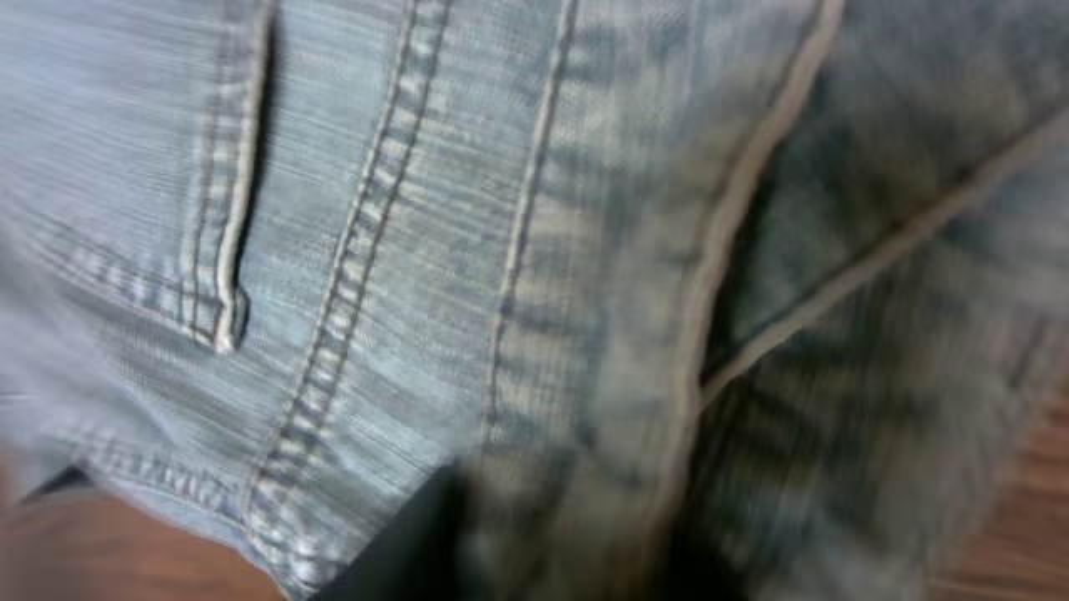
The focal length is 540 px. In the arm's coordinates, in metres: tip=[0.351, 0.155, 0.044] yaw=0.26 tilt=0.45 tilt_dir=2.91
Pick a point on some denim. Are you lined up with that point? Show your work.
Denim: pixel (622, 249)
Spot straight below the gripper: (606, 395)
Offset right in the picture: about 0.002 m
Offset up in the picture: about 0.038 m
Picture right, in the arm's axes = (cos(yaw), sin(yaw)) = (cos(0.26), sin(0.26)) = (0.966, 0.257)
Picture up, in the arm's axes = (-sin(yaw), cos(yaw)) = (-0.257, 0.966)
Move = offset right * picture right + offset up * picture up = 0.002 * (0.966, 0.257) + 0.038 * (-0.257, 0.966) = (-0.008, 0.037) m
Goal = tip + move = (0.351, 0.155) + (-0.008, 0.037) = (0.343, 0.192) m
Distance to move = sqrt((-0.008)^2 + 0.037^2) = 0.038 m
Lined up (within 0.02 m)? 0.038 >= 0.02, so no
